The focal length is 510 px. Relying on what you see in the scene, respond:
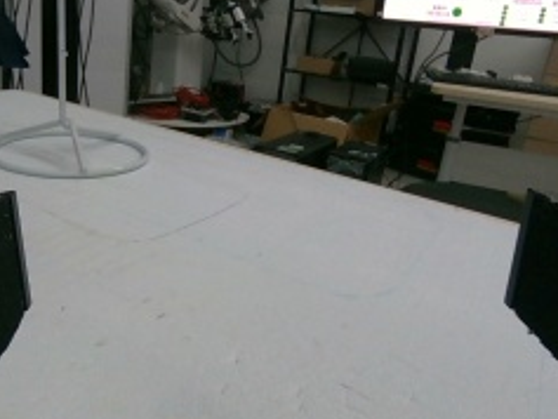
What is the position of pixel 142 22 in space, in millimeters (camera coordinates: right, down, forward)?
(-758, -1040, 2724)

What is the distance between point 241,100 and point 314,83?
496 mm

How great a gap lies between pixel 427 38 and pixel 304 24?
78.4 cm

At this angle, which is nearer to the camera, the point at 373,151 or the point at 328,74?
the point at 373,151

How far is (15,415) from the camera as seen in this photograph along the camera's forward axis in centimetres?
16.5

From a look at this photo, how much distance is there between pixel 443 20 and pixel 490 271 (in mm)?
1491

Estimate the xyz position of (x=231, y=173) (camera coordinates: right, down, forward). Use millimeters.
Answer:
(-42, -32, 445)

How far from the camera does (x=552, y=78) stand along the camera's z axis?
7.331 ft

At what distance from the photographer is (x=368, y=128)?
272.7cm

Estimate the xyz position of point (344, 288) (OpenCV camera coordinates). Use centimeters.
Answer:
(3.4, 4.2, 28.2)

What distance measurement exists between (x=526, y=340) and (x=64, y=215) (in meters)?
0.266

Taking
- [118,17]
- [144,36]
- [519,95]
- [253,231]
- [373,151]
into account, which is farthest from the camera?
[144,36]

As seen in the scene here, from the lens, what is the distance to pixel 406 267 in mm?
318

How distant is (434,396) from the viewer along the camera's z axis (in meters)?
0.213

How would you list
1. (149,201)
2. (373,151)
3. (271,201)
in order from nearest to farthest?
(149,201) < (271,201) < (373,151)

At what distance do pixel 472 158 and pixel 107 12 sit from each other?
5.286 feet

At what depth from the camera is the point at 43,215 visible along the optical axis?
1.014 ft

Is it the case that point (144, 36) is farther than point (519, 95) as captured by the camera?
Yes

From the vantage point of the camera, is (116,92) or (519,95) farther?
(116,92)

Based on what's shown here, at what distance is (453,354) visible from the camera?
24.2 cm

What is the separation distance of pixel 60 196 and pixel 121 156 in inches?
4.45

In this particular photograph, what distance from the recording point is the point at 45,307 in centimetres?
22.2

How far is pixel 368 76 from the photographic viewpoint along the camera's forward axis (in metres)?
2.989
